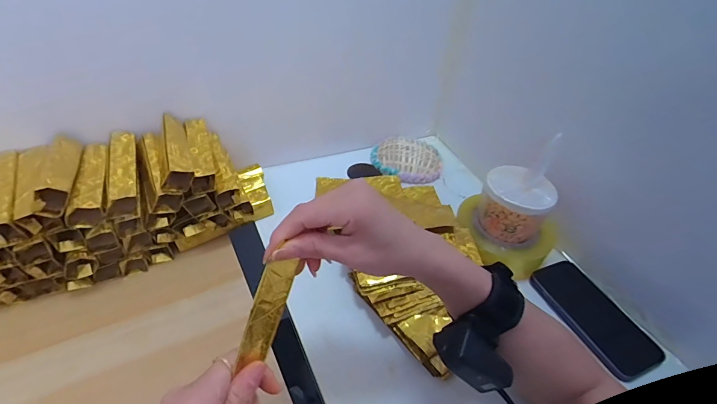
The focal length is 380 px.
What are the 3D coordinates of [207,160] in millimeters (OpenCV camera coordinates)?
(-184, -50, 465)

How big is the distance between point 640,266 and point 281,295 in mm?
500

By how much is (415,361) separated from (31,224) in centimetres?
41.9

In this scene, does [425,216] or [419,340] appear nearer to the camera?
[419,340]

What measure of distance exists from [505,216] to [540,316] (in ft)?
0.520

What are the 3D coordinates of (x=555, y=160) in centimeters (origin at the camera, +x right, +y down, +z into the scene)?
(25.4, -5.3, 49.2)

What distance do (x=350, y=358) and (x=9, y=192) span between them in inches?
15.77

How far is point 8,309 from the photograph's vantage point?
423 millimetres

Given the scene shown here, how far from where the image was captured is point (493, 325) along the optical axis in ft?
1.016

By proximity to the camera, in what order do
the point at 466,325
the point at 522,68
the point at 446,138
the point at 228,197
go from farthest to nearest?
the point at 446,138
the point at 228,197
the point at 522,68
the point at 466,325

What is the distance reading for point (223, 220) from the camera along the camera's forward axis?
19.78 inches

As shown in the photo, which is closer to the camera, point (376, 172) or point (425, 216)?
point (425, 216)

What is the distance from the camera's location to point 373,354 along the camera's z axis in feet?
1.344

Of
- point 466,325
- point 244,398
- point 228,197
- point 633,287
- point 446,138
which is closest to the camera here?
point 244,398

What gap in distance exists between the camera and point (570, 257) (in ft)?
1.738

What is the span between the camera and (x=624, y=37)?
241 mm

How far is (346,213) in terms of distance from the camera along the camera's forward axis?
25.5cm

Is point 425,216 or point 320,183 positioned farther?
point 320,183

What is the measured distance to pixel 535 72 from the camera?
416mm

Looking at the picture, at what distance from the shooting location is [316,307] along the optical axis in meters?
0.441

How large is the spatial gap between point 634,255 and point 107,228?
0.651m

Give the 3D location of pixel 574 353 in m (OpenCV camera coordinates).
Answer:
(0.201, 0.140, 0.353)

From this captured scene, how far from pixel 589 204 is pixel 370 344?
340mm
